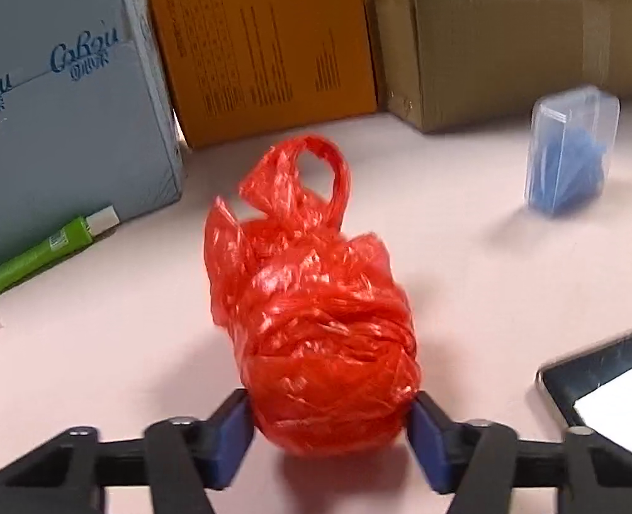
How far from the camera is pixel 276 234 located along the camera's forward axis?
0.507 ft

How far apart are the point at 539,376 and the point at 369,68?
0.367 meters

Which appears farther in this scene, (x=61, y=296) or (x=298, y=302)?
(x=61, y=296)

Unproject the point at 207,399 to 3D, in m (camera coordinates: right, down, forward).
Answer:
(-0.049, 0.064, 0.201)

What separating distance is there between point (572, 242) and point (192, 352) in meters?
0.223

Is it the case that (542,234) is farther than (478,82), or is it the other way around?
(478,82)

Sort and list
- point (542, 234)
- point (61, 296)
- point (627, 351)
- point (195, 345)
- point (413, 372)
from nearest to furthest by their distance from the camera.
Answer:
point (413, 372), point (627, 351), point (195, 345), point (542, 234), point (61, 296)

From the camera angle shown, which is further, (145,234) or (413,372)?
(145,234)

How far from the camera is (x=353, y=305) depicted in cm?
13.1

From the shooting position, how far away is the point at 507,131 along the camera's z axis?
0.394 metres

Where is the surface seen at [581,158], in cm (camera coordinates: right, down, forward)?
(16.6, -6.4, 25.7)

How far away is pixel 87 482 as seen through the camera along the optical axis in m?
0.066

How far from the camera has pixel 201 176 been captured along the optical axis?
413mm

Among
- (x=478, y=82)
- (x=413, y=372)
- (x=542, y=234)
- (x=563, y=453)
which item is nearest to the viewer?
(x=563, y=453)

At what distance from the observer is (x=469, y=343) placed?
201 millimetres

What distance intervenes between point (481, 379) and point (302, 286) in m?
0.097

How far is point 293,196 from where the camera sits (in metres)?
0.160

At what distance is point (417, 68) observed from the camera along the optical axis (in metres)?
0.369

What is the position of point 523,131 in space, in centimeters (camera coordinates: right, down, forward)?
(18.7, -11.6, 38.7)

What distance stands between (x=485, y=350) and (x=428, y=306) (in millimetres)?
39

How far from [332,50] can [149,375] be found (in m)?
0.352

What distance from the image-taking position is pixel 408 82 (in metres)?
0.399

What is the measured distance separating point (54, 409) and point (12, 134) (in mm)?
216
